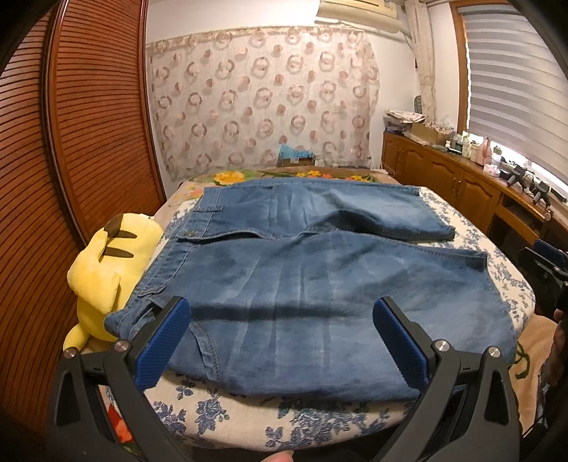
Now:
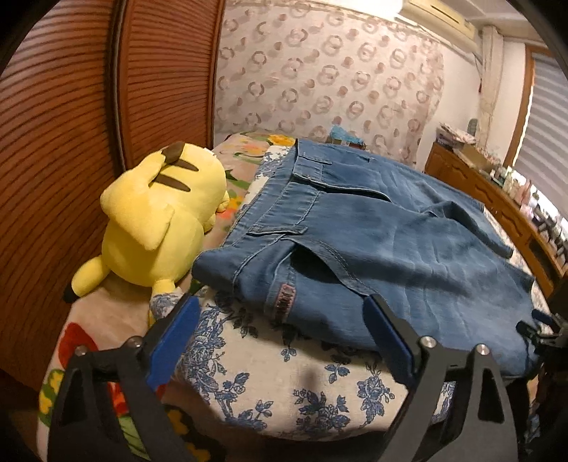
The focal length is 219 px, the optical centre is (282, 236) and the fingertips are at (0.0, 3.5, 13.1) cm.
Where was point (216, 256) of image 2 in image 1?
[112, 317]
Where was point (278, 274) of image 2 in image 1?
[136, 325]
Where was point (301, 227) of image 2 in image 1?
[163, 286]
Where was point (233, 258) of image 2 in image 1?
[117, 317]
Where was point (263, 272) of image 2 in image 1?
[128, 324]
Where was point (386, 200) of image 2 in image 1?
[252, 237]
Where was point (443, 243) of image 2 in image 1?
[317, 262]
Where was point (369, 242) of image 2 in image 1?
[215, 287]
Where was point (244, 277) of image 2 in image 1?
[121, 329]
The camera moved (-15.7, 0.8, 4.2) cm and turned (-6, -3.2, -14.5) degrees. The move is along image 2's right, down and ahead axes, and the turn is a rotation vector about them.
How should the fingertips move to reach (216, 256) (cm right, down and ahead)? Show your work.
Same point in image 1: (112, 317)
Lens distortion: too large to triangulate
Depth ≈ 16.3 cm
Right of the camera ≈ -5.1 cm
Down from the camera ≈ 1.5 cm
Offset = (right, down, depth) − fingertips = (-5.1, 1.5, 16.3) − (0.0, 3.5, 13.1) = (-5.1, -2.0, 3.2) cm
Between the fingers? no
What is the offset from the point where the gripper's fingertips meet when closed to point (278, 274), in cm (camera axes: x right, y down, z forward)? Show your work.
Same point in image 1: (136, 325)
Lens distortion: too large to triangulate
Depth ≈ 15.2 cm
Right of the camera = (x − centre x) × depth ÷ focal length = (278 − 282) × 15.2 ÷ 219 = -0.3 cm
Down from the camera = (y − centre y) × depth ÷ focal length = (274 − 236) × 15.2 ÷ 219 = 2.6 cm
Offset = (right, down, depth) − fingertips = (-0.3, 2.6, 15.2) − (0.0, 3.5, 13.1) = (-0.3, -0.9, 2.1) cm
Between the fingers? no
